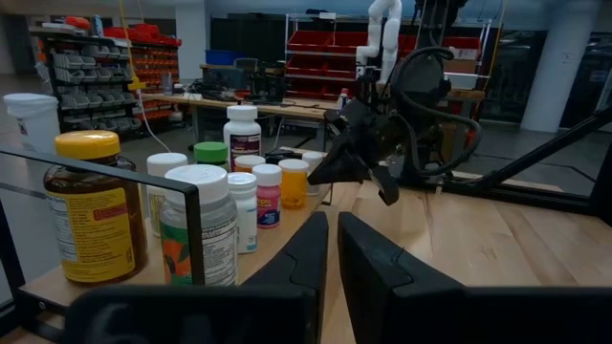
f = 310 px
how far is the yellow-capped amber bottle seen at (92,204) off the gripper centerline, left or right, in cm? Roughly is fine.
left by 19 cm

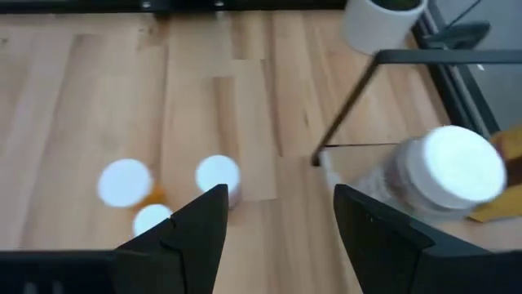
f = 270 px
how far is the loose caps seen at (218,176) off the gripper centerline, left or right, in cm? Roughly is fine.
left by 5 cm

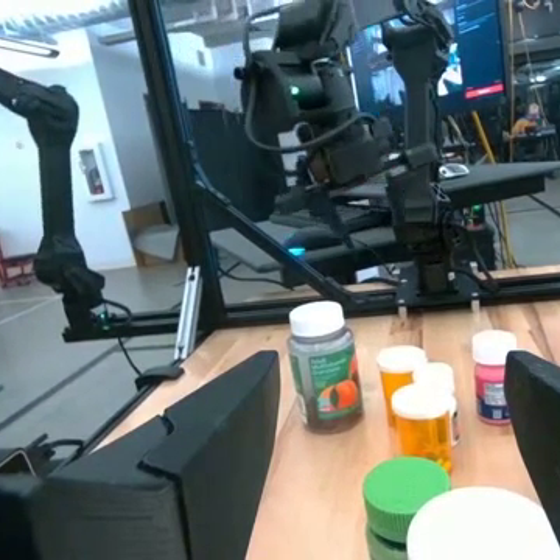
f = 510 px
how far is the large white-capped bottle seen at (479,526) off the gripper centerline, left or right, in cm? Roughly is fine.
right by 3 cm

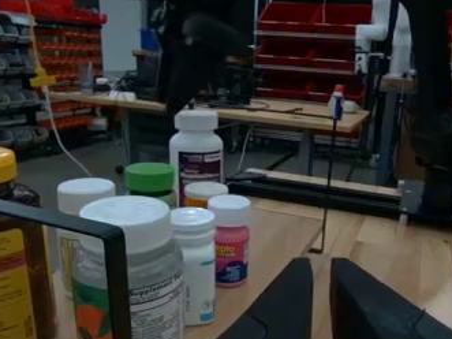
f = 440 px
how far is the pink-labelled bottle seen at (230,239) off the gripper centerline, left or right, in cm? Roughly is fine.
left by 6 cm

